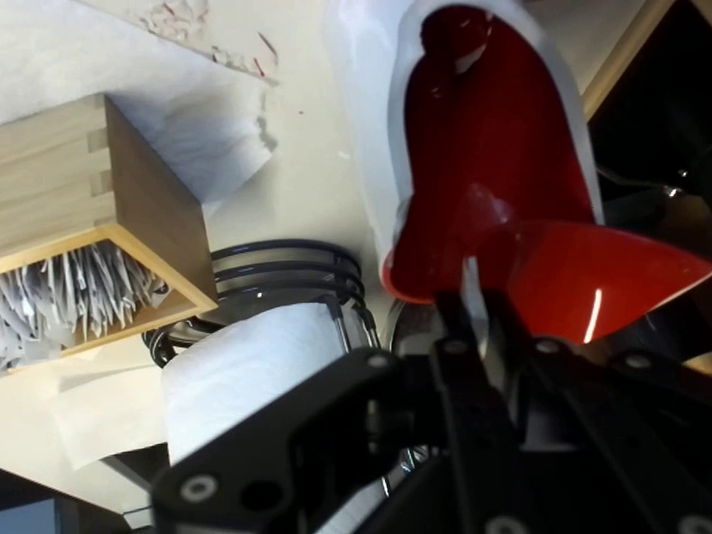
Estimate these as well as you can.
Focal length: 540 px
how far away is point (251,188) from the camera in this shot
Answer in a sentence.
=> I'd say 29.4 cm.
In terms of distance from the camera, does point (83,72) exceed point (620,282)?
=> Yes.
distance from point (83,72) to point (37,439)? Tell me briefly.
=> About 49.9 cm, straight-line.
